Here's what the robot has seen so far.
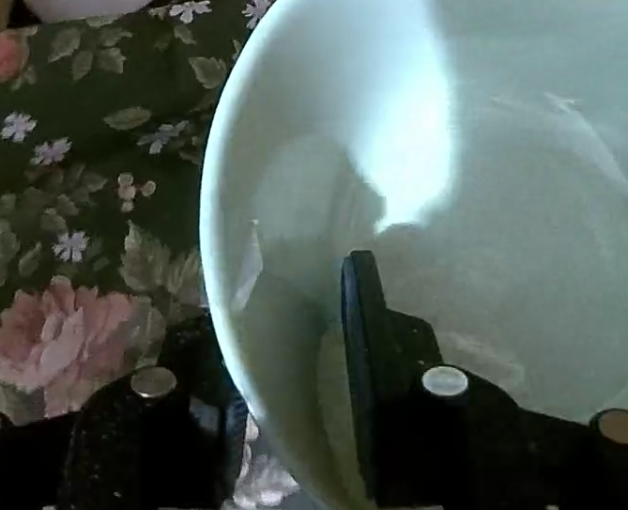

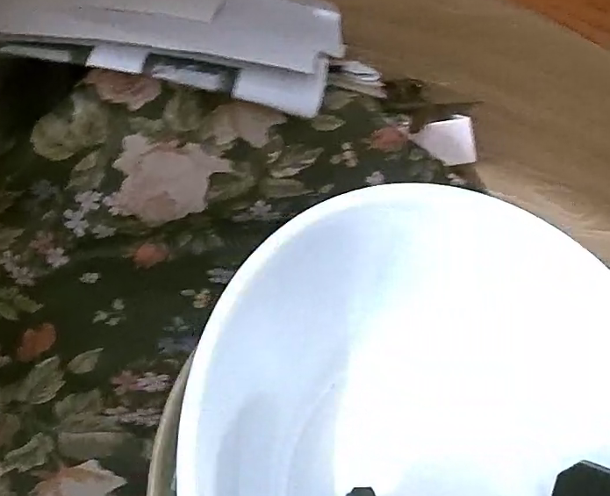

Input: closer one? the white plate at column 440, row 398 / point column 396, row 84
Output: white plate at column 440, row 398
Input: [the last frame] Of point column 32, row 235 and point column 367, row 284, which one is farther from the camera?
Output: point column 32, row 235
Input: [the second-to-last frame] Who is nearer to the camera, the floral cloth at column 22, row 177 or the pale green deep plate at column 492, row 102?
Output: pale green deep plate
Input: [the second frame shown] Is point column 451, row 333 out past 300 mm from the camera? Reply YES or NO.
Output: NO
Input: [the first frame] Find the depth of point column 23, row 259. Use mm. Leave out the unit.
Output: 220
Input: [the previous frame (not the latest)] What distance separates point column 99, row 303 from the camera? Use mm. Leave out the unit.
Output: 214
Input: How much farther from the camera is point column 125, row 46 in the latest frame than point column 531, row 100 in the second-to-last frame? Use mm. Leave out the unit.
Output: 92
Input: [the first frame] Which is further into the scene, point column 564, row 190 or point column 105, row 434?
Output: point column 564, row 190
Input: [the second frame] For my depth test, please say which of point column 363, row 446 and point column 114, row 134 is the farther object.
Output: point column 114, row 134
